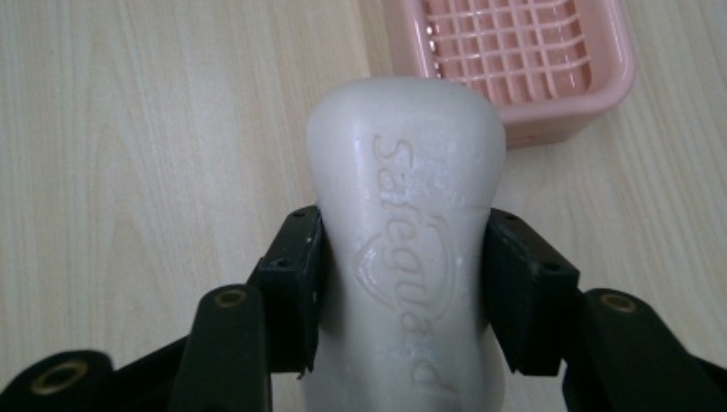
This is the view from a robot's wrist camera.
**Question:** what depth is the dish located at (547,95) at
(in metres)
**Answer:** Maybe 0.144 metres.

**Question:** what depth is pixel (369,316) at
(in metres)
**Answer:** Maybe 0.069 metres.

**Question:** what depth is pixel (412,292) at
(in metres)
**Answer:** Maybe 0.069 metres.

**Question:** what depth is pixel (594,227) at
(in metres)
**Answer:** Maybe 0.165 metres.

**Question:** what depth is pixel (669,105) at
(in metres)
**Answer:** Maybe 0.175 metres.

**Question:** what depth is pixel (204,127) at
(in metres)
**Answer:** Maybe 0.167 metres.

